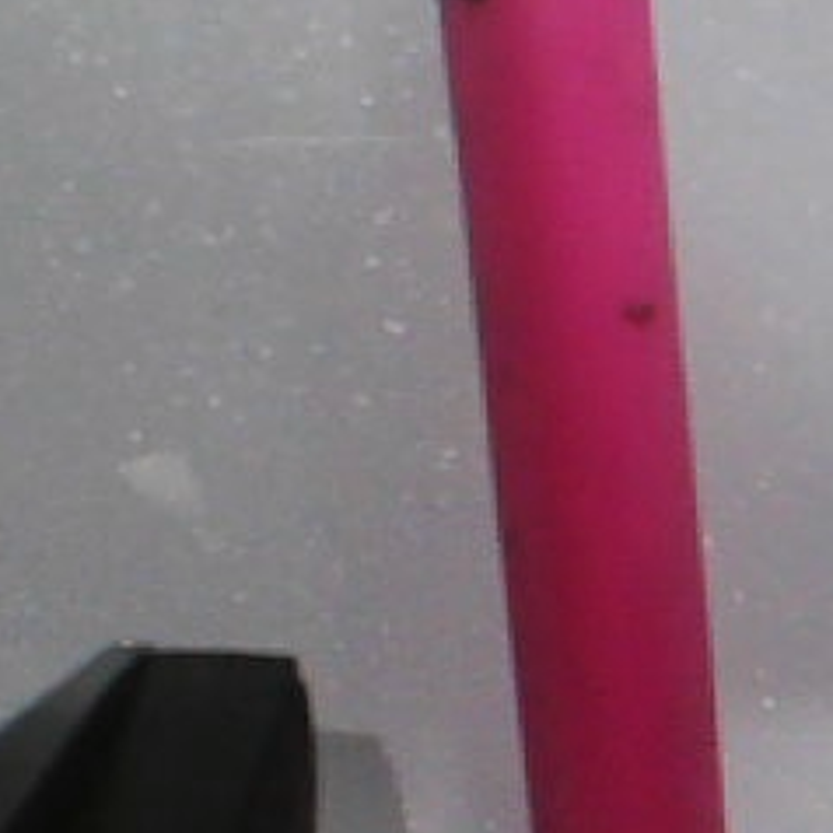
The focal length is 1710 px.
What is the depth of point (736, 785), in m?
0.143
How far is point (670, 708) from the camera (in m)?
0.129
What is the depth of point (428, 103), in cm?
13.6
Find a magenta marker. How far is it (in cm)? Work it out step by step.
Position in the image: (551, 43)
Edge pixels: (512, 613), (704, 595)
Size in the image = sqrt((704 - 512)^2 + (613 - 595)^2) = 193 px
Actual size: about 1.4 cm
Distance = focal length * actual size / size in the image = 1710 * 1.4 / 193 = 12.4 cm
